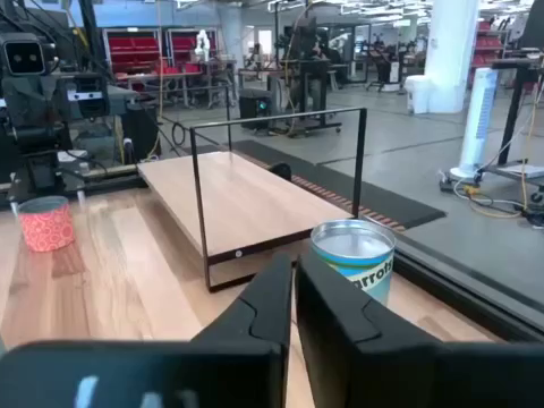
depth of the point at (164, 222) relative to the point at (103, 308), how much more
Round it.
8 inches
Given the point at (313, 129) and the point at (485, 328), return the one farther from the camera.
the point at (313, 129)
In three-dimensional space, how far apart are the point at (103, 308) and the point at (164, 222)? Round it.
8 inches
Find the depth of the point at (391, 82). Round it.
202 inches
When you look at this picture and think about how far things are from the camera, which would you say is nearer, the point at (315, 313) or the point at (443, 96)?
the point at (315, 313)
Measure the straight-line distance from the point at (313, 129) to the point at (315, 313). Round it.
199 inches
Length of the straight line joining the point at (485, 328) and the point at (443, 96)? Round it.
198 inches
